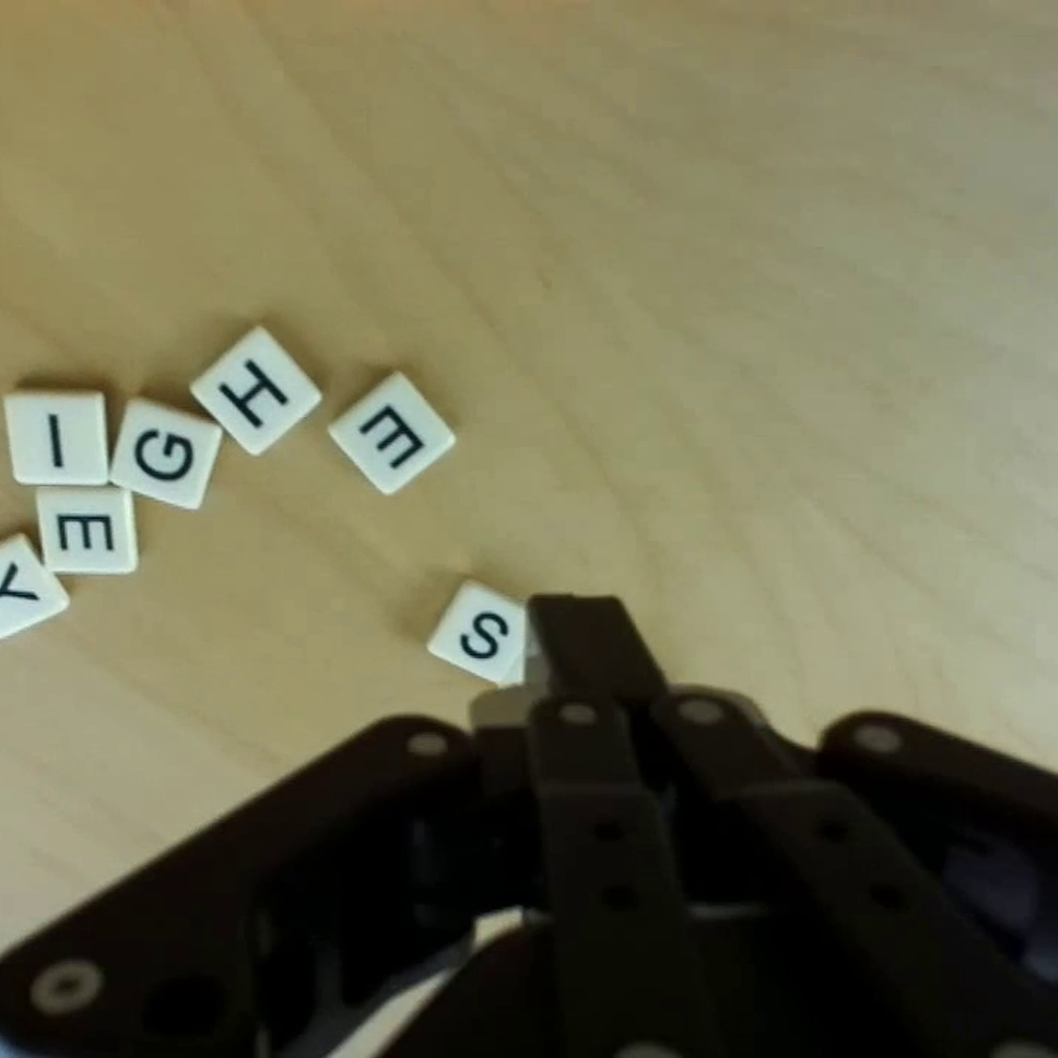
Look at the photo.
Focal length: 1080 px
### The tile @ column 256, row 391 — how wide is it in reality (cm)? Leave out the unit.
1.9

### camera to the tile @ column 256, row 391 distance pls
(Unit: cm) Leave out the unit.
20.9

